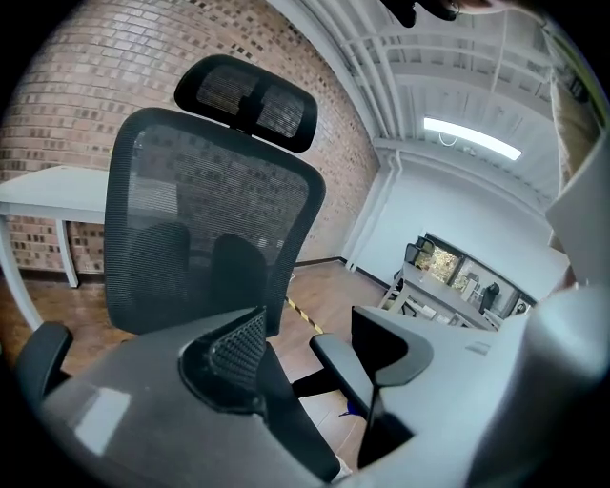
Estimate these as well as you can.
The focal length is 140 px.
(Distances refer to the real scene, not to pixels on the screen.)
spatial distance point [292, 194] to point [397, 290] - 2.35 meters
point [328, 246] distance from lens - 2.62 meters
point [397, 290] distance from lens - 1.97 meters
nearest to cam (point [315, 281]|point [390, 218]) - point [315, 281]
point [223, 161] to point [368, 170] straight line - 2.85 meters
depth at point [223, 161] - 0.26 meters
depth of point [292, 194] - 0.36 meters
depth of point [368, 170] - 2.50 meters
